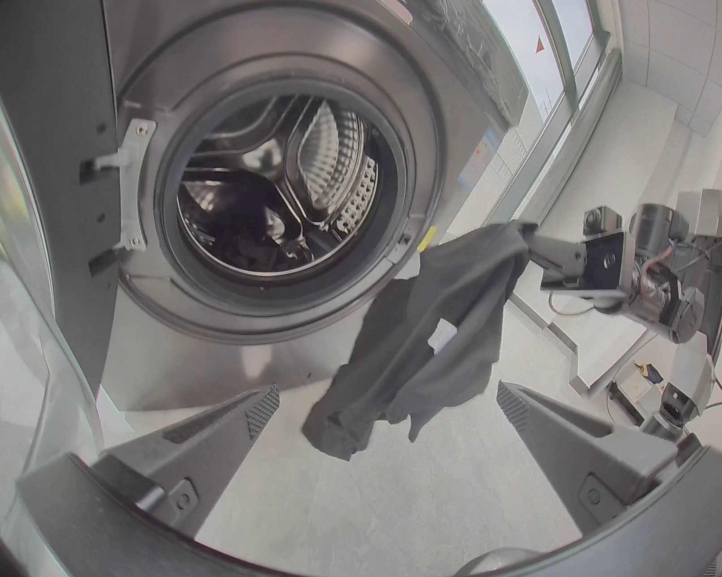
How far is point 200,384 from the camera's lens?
0.38 metres

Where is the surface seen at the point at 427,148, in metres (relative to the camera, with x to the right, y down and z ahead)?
(0.090, -0.197, 0.283)

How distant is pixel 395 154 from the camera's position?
0.869 ft

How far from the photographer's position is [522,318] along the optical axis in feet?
6.36

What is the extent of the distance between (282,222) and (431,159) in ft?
1.39

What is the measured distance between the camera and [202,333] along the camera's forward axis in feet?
1.01

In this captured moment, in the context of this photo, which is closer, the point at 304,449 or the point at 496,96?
the point at 496,96

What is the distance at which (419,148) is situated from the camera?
0.28 metres

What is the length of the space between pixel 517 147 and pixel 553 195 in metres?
0.66

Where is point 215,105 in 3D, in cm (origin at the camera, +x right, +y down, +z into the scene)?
(-12.8, -15.2, 14.6)

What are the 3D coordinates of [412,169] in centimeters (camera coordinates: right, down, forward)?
(7.1, -16.9, 30.1)

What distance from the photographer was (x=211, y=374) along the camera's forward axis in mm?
375

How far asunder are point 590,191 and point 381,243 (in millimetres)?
2342

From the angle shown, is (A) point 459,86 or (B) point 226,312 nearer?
(A) point 459,86

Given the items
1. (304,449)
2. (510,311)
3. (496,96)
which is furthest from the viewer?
(510,311)

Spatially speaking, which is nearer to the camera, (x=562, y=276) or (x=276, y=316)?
(x=562, y=276)

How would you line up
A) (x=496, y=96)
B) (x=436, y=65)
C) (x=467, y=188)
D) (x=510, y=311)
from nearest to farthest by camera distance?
(x=436, y=65)
(x=496, y=96)
(x=467, y=188)
(x=510, y=311)

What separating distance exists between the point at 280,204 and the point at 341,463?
2.085ft

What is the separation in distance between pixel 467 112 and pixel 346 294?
1.167 feet

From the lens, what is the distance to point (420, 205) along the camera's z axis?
0.36 meters

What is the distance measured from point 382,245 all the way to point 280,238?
0.35 metres

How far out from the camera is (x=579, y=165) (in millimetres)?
1378

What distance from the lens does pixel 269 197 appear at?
1.695 ft
